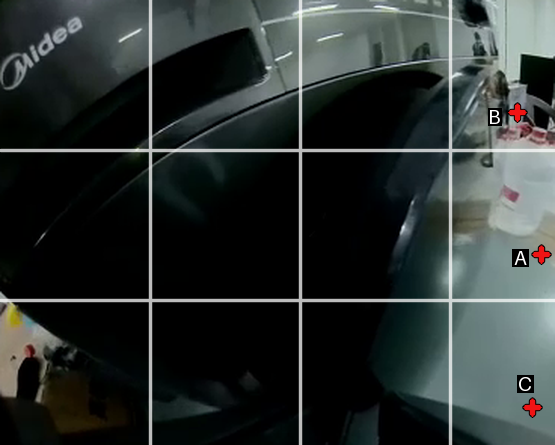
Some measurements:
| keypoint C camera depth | 20.7 cm |
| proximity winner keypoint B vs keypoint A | keypoint A |
